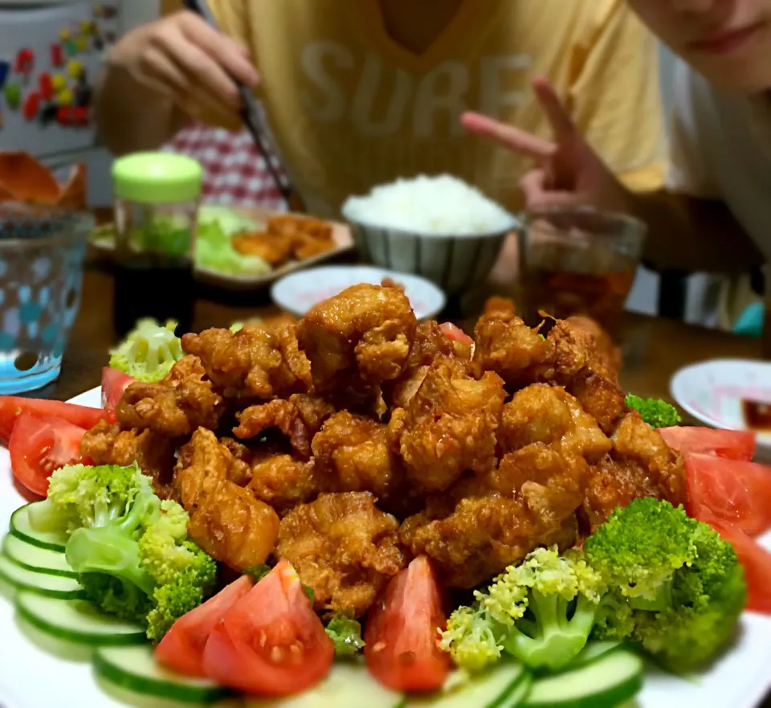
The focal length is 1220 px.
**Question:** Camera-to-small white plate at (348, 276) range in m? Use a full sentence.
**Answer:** From where the picture was taken, the small white plate at (348, 276) is about 0.790 m away.

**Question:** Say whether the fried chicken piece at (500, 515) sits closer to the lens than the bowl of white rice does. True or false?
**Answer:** true

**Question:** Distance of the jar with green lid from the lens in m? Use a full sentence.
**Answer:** The camera depth at the jar with green lid is 0.751 m.

